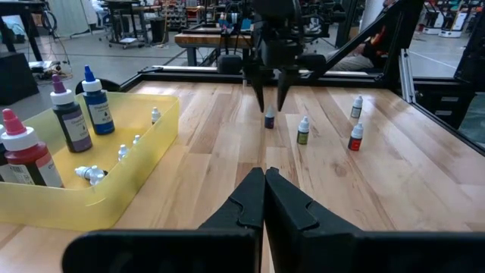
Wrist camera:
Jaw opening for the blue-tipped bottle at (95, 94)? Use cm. 3.3 cm
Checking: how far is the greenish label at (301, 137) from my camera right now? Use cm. 42.8 cm
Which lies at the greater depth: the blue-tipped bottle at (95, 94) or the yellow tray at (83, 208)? The blue-tipped bottle
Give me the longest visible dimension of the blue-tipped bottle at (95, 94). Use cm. 12.1 cm
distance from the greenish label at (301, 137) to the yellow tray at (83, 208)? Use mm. 328 mm
